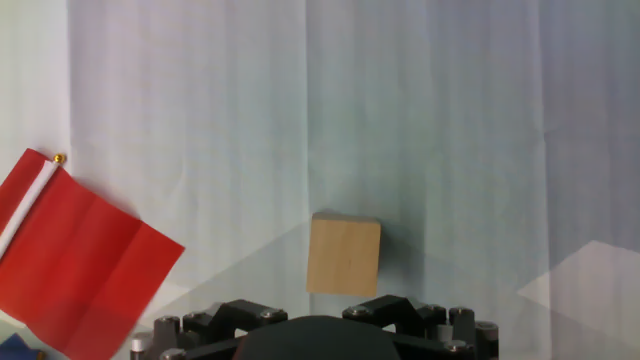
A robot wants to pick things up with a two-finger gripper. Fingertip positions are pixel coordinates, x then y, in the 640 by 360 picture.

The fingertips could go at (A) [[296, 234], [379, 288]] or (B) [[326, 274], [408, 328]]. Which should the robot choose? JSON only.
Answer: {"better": "A", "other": "finger_hits_object"}

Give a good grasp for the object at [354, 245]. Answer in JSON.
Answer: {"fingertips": [[296, 248], [386, 255]]}

